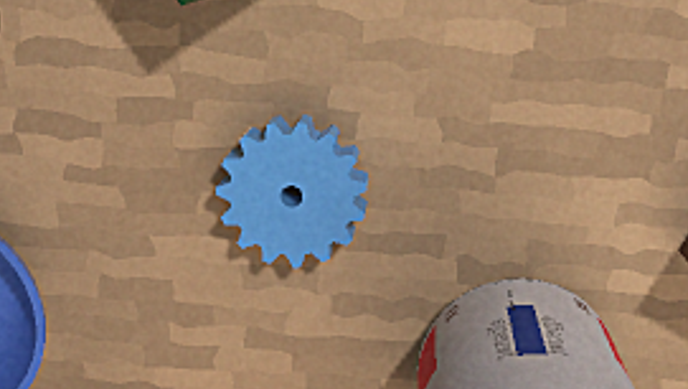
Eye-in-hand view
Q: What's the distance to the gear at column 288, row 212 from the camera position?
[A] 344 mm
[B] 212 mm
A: A
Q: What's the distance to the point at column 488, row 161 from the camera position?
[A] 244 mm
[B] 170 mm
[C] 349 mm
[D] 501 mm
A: C
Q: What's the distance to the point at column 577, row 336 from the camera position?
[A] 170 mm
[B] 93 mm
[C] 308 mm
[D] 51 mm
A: C
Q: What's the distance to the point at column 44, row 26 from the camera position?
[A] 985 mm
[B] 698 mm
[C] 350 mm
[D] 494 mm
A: C
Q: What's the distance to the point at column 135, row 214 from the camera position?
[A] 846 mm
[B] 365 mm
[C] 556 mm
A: B
